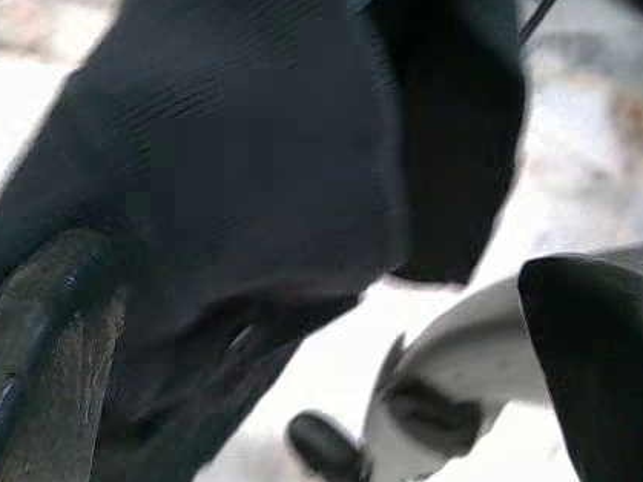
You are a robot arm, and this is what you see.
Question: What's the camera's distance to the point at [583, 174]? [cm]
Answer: 115.3 centimeters

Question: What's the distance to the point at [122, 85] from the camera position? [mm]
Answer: 97 millimeters

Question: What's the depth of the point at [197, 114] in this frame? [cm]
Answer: 10.0 centimeters

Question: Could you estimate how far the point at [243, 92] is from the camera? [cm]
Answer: 10.1 centimeters

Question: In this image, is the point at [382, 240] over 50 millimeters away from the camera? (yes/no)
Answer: yes

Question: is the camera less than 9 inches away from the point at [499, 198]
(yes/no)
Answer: yes

